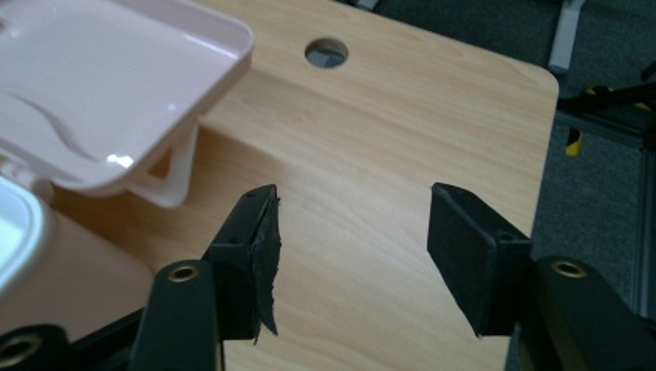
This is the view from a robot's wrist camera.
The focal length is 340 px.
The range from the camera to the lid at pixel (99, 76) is 9.9 in.
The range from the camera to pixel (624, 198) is 43.0 in.
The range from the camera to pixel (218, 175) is 12.2 in.
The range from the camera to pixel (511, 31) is 53.1 in.
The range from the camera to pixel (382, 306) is 10.3 in.
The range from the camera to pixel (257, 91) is 13.9 in.
